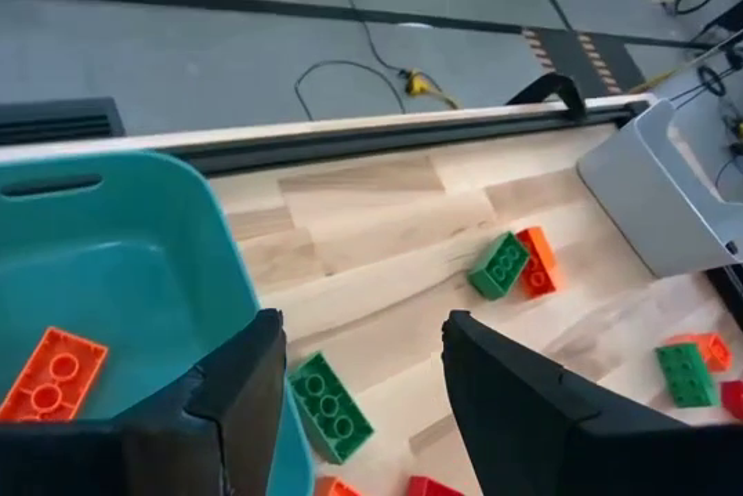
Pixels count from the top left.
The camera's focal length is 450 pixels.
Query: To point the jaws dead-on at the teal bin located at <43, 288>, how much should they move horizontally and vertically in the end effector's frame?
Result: 17.2 cm left and 5.2 cm down.
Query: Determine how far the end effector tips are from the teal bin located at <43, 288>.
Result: Approximately 22.6 cm.
